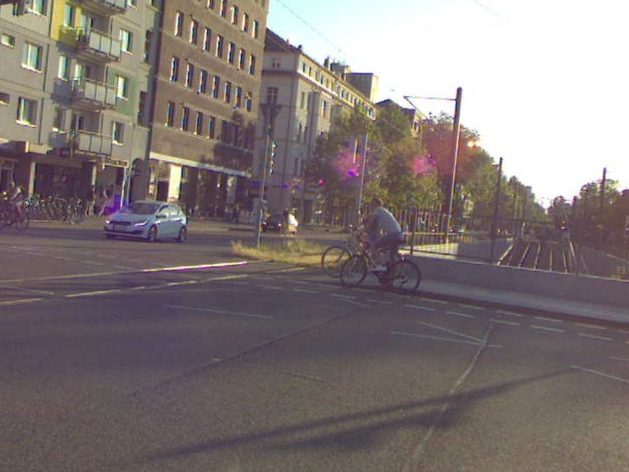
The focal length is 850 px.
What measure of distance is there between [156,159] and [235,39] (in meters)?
16.2

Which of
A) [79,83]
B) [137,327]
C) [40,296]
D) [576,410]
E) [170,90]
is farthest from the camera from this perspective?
[170,90]

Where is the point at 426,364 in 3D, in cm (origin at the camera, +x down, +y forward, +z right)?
(124, 884, 109)

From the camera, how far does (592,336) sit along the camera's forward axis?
13.6 metres

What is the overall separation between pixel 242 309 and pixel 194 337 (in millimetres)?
2739

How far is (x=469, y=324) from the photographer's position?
12.9m

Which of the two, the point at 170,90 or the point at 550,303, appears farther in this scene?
the point at 170,90

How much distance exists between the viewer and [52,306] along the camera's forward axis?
30.7 feet

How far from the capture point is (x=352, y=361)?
27.7 ft

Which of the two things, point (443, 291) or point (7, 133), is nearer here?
point (443, 291)

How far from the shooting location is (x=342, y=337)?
977 centimetres

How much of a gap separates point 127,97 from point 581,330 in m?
43.2

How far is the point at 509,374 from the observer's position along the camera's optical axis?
9.05 m

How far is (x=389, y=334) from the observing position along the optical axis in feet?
34.9

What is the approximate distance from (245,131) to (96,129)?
2601 centimetres

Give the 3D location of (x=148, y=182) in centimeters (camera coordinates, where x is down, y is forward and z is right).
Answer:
(-352, 5731, -1145)

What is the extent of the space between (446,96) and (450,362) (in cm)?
3039

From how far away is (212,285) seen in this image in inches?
552

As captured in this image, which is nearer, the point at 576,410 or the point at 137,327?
the point at 576,410

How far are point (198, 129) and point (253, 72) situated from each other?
12.6 metres

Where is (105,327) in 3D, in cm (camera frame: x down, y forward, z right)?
(87, 824, -207)

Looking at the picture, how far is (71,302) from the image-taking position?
9898 millimetres

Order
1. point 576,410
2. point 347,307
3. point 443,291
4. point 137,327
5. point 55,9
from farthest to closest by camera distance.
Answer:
point 55,9 → point 443,291 → point 347,307 → point 137,327 → point 576,410
